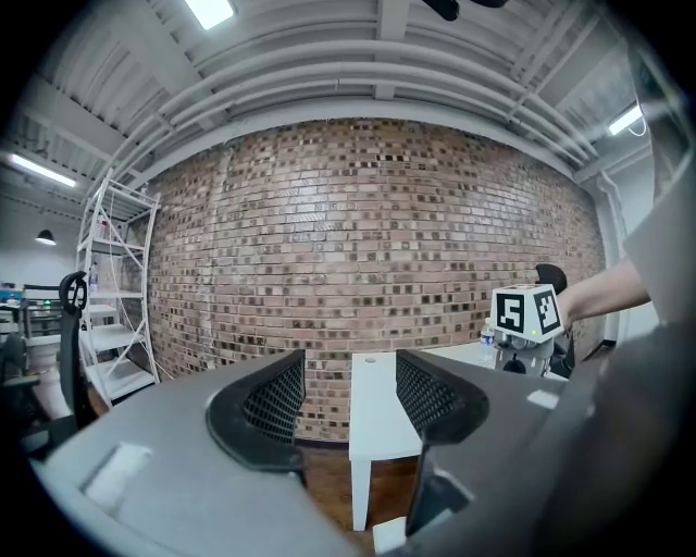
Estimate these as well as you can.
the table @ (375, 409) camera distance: 407 mm
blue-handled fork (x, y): not found
